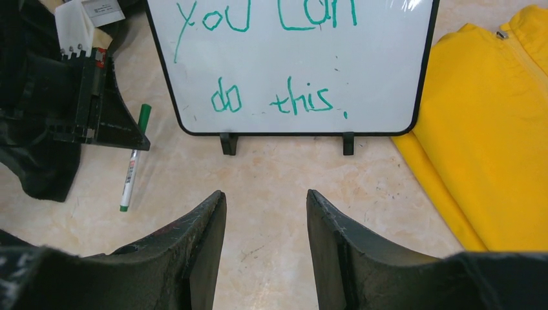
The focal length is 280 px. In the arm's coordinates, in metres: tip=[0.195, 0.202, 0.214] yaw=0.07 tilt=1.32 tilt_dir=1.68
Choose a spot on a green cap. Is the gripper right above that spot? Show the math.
Green cap: at (145, 108)
Going straight down, the gripper lands at: (292, 248)
Error right in the image ≈ -0.182 m
Error up in the image ≈ 0.169 m
Image right, in the arm's axes = (cos(yaw), sin(yaw)) = (cos(0.07), sin(0.07)) = (0.998, 0.070)
Image up, in the arm's axes = (-sin(yaw), cos(yaw)) = (-0.070, 0.998)
Move = error right × image right + error up × image up = -0.182 × (0.998, 0.070) + 0.169 × (-0.070, 0.998) = (-0.193, 0.156) m
New position = tip + move = (0.195, 0.202) + (-0.193, 0.156) = (0.002, 0.358) m
Distance to move = √((-0.193)² + 0.156²) = 0.248 m
Lined up (within 0.02 m)? 0.248 ≥ 0.02, so no
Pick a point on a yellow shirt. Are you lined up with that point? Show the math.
Yellow shirt: at (474, 145)
Going straight down, the gripper lands at: (292, 248)
Error right in the image ≈ 0.208 m
Error up in the image ≈ 0.099 m
Image right, in the arm's axes = (cos(yaw), sin(yaw)) = (cos(0.07), sin(0.07)) = (0.998, 0.070)
Image up, in the arm's axes = (-sin(yaw), cos(yaw)) = (-0.070, 0.998)
Move = error right × image right + error up × image up = 0.208 × (0.998, 0.070) + 0.099 × (-0.070, 0.998) = (0.201, 0.113) m
New position = tip + move = (0.195, 0.202) + (0.201, 0.113) = (0.396, 0.315) m
Distance to move = √(0.201² + 0.113²) = 0.231 m
Lined up (within 0.02 m)? 0.231 ≥ 0.02, so no
